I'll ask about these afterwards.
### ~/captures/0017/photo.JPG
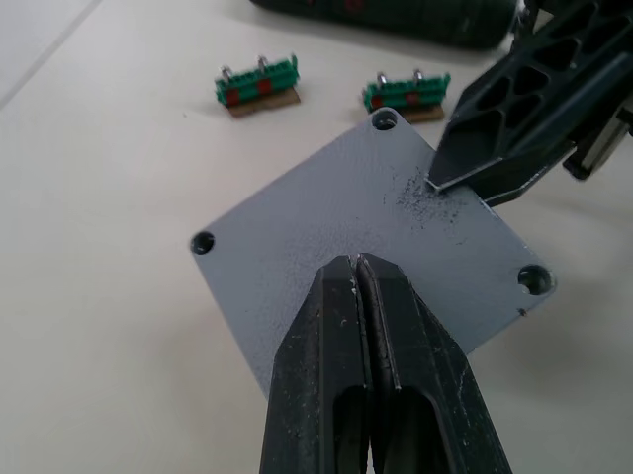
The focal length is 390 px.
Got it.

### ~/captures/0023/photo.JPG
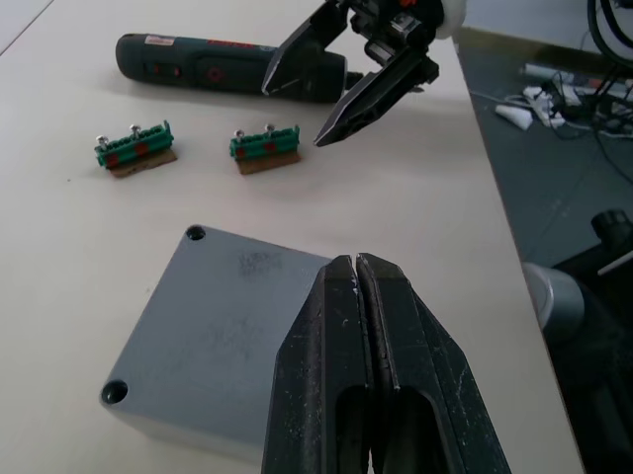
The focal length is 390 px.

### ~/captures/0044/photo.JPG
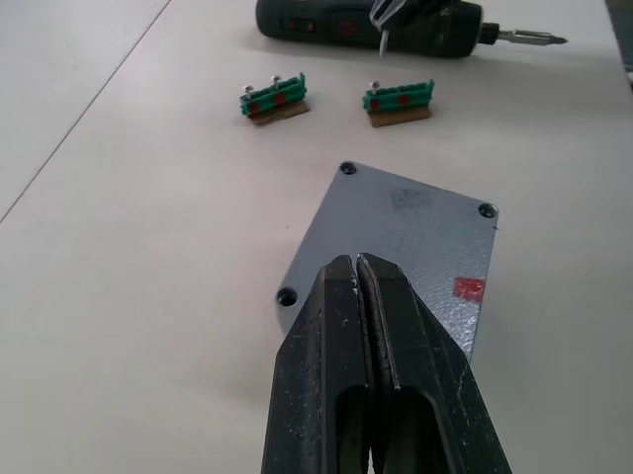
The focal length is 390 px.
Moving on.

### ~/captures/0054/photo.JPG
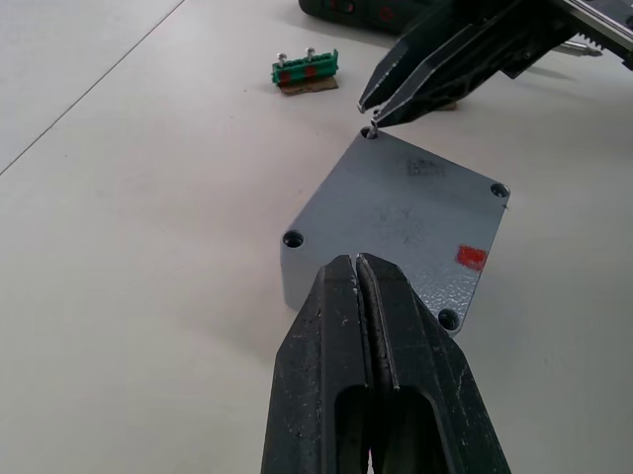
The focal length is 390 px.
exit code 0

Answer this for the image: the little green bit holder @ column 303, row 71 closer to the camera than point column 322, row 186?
No.
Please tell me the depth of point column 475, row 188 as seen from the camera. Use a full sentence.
Measured from the camera, point column 475, row 188 is 16.4 cm away.
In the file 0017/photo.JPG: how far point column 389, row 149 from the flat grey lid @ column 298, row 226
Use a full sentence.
The direct distance between point column 389, row 149 and the flat grey lid @ column 298, row 226 works out to 3.7 cm.
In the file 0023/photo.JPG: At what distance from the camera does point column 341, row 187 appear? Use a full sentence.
From the lens, point column 341, row 187 is about 27.0 cm away.
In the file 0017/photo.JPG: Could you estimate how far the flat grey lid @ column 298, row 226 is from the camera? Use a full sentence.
The flat grey lid @ column 298, row 226 is at a depth of 11.8 cm.
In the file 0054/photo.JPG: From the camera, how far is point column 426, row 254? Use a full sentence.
Measured from the camera, point column 426, row 254 is 14.6 cm away.
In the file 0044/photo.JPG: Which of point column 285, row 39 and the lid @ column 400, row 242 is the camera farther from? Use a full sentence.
When point column 285, row 39 and the lid @ column 400, row 242 are compared by camera distance, the farther is point column 285, row 39.
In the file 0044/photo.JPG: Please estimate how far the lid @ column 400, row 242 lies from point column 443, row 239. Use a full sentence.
Going straight from the lid @ column 400, row 242 to point column 443, row 239 covers 1.7 cm.
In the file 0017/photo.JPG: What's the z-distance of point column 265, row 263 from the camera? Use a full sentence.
From the lens, point column 265, row 263 is about 11.5 cm away.
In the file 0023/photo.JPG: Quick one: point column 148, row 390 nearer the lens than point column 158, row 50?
Yes.
